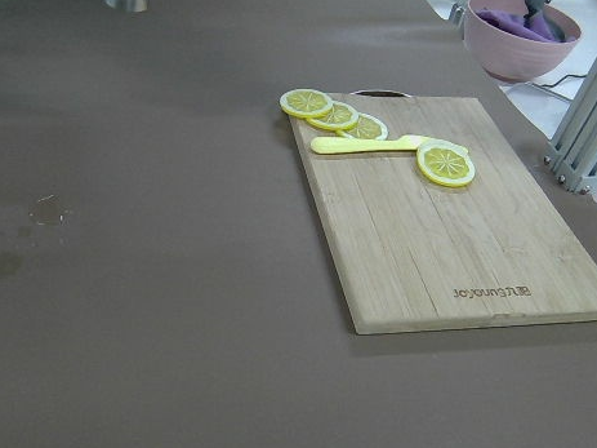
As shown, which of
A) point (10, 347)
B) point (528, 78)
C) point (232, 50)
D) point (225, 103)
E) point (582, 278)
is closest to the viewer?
point (10, 347)

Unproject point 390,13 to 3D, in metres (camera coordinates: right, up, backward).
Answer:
(0.139, 0.320, -0.930)

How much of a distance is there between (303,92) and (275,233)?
0.211 metres

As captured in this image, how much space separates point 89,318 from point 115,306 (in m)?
0.021

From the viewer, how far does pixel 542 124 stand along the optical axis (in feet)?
2.907

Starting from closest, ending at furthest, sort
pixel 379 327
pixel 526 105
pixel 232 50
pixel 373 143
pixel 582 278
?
1. pixel 379 327
2. pixel 582 278
3. pixel 373 143
4. pixel 232 50
5. pixel 526 105

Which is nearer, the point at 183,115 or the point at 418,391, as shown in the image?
the point at 418,391

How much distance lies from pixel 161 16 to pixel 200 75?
0.520ft

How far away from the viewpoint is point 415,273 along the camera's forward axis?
49.6 centimetres

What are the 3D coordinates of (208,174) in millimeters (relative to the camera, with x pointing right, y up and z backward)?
(-87, 47, -574)

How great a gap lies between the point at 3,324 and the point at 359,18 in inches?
26.82

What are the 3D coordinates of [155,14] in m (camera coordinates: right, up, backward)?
(-0.190, 0.277, -0.804)

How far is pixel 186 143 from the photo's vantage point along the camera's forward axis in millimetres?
605

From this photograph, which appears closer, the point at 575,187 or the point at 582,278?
the point at 582,278

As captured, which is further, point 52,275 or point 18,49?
point 18,49

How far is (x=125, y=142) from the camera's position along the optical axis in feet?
1.939

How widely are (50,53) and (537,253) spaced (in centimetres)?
56.7

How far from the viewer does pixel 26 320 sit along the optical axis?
0.420m

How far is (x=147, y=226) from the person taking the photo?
1.675ft

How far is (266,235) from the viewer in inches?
20.70

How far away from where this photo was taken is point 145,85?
67.4 centimetres

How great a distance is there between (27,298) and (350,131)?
0.354m

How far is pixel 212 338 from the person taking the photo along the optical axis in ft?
1.426
